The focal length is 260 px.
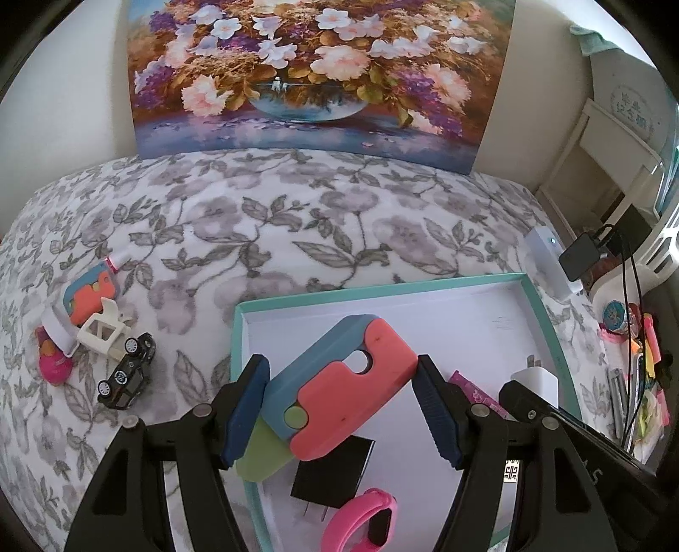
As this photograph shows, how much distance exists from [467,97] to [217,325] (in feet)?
1.436

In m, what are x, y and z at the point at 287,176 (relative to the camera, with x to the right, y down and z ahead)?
(-0.065, -0.146, 0.304)

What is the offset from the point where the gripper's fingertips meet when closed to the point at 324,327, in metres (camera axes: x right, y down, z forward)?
(-0.011, -0.007, 0.072)

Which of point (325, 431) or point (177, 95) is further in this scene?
point (177, 95)

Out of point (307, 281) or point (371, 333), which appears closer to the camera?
point (371, 333)

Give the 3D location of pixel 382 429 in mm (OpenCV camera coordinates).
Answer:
(32, 99, 167)

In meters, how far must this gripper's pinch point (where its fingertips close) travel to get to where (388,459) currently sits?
0.095

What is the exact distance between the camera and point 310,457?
3.64 inches

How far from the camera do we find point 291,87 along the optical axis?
0.275 meters

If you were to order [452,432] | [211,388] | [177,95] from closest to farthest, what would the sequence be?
1. [452,432]
2. [211,388]
3. [177,95]

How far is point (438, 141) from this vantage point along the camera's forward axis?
0.335 meters

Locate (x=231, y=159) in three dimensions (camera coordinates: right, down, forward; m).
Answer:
(-0.156, -0.192, 0.322)

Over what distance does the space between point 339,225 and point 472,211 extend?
19.9 cm

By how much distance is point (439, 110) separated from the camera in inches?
11.67

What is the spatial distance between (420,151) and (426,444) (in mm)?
388

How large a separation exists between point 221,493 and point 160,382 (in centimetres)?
16.7

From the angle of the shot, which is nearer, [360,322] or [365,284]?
[360,322]

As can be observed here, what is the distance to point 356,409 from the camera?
0.324 feet

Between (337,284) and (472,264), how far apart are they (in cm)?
15.9

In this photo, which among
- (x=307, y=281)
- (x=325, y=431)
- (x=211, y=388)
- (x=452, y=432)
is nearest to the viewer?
(x=452, y=432)

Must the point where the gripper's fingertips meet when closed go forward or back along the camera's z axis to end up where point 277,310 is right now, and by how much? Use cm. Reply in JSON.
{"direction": "forward", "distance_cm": 6.0}

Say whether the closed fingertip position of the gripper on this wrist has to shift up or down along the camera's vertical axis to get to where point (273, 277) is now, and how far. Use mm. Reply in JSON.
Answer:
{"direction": "up", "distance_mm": 48}

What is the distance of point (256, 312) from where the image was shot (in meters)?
0.186

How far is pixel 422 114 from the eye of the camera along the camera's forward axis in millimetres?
304

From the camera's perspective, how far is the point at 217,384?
17.2 centimetres

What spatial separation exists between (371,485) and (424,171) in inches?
15.83

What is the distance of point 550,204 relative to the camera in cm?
41.5
